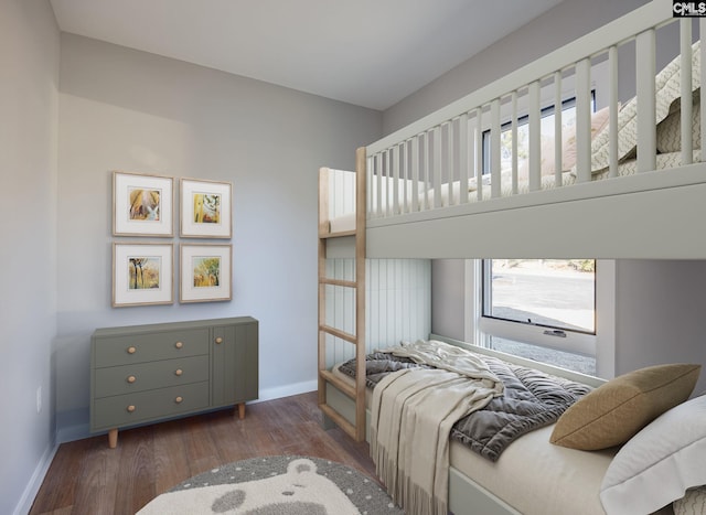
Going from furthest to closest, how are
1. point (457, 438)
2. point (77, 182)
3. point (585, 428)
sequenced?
1. point (77, 182)
2. point (457, 438)
3. point (585, 428)

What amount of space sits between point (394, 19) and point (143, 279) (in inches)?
95.3

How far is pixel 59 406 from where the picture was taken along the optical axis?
7.87 feet

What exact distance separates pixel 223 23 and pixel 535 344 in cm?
286

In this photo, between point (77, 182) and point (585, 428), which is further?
point (77, 182)

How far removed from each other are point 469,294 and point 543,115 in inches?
51.4

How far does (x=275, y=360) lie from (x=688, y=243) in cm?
289

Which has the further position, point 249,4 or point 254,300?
point 254,300

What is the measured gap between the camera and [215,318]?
9.50 feet

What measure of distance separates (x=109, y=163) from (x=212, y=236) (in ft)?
2.70

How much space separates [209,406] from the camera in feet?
8.36

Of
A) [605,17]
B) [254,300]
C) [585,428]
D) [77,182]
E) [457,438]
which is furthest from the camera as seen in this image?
[254,300]

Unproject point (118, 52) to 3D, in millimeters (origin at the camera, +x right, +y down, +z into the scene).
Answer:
(-1633, -1430, 2580)

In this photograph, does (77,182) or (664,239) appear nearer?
(664,239)

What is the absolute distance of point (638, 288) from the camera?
6.16ft

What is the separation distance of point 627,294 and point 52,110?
345 centimetres

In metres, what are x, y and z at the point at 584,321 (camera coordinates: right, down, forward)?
(1.35, 0.37, 2.16)

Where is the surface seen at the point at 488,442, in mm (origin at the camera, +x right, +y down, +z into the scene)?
(494, 677, 1353)

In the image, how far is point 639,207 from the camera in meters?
0.87

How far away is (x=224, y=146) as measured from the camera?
9.71ft

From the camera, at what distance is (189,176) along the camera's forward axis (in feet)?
9.26

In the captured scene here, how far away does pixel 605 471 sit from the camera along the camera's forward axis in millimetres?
1124

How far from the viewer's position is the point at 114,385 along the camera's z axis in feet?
7.45
